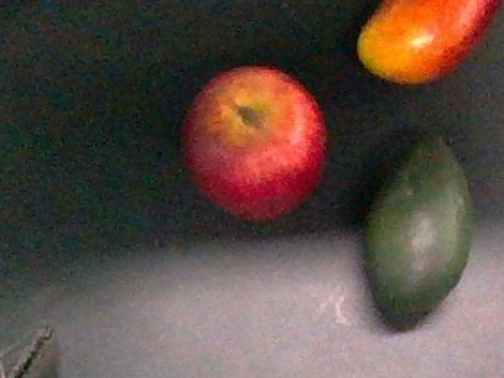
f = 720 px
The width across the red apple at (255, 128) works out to 74 mm.
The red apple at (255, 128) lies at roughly 360 mm from the camera.
